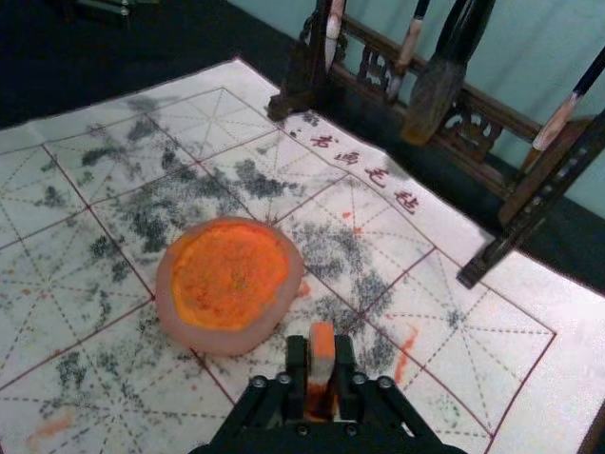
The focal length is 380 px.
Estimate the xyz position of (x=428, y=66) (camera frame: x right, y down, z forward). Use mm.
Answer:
(88, -112, 259)

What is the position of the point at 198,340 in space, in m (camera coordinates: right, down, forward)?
(-0.061, 0.067, 0.220)

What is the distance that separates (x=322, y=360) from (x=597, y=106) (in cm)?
33.9

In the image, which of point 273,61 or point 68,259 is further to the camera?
point 273,61

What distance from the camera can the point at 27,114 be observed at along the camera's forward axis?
1.184ft

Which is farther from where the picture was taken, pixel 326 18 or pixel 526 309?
pixel 326 18

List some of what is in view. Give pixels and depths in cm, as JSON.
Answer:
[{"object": "block", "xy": [322, 348], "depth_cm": 14.4}]

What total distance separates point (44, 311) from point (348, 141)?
0.976 ft

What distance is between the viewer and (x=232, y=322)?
9.04 inches

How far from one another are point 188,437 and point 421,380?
13.9 cm

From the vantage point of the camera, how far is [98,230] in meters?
0.280

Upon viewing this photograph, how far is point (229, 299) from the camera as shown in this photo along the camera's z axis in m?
0.241

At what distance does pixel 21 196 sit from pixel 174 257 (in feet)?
0.483

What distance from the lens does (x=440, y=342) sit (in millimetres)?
246

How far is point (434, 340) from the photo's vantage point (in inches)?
9.69

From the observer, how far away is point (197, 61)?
46.8cm

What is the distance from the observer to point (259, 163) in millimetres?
353

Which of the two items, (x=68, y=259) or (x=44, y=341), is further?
(x=68, y=259)
